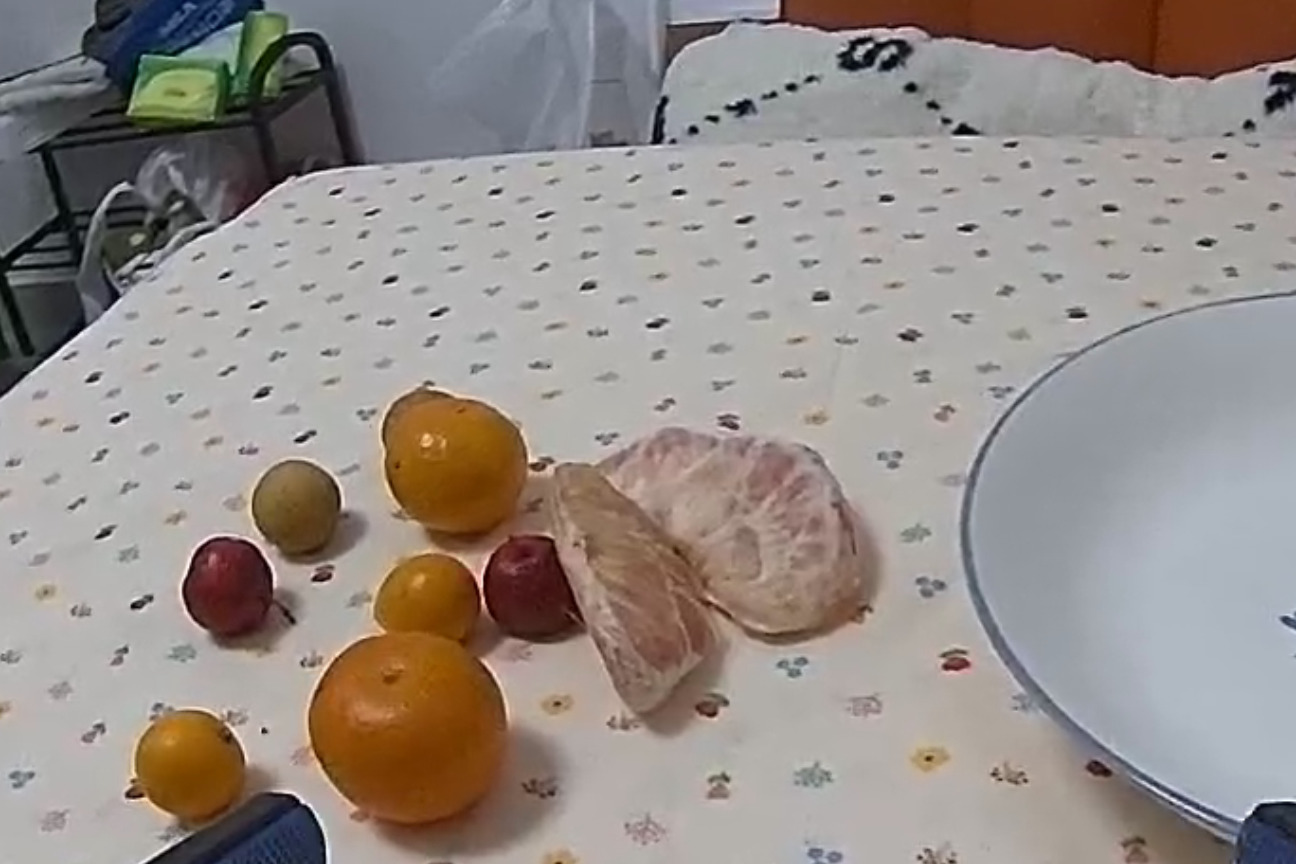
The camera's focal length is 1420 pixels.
- Which side of the image is free of the larger orange at (x=408, y=720), left or right?
- right
- To centre the larger orange at (x=408, y=720) by trimming the frame, which side should I trim, right or left?
- right
